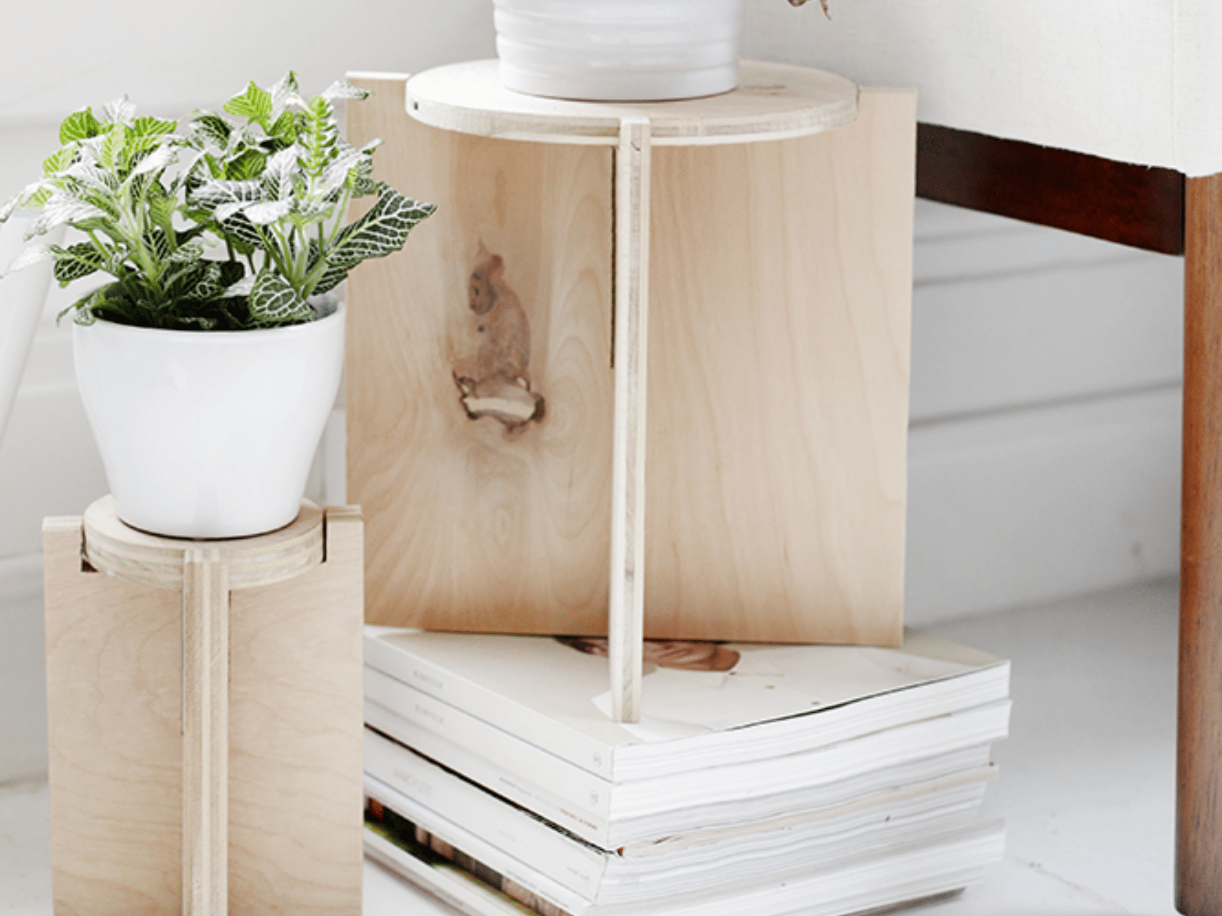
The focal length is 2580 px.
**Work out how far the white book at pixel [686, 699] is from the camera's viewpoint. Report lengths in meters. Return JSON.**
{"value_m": 1.34}

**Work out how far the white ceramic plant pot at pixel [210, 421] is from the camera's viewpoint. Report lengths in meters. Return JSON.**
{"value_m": 1.23}

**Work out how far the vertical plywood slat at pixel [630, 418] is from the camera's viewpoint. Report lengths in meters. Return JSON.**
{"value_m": 1.27}

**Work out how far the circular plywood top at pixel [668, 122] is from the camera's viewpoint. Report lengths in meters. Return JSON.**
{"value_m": 1.24}

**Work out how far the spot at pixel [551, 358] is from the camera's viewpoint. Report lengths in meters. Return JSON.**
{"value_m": 1.42}

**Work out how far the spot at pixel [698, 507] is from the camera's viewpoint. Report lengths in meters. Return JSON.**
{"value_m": 1.43}

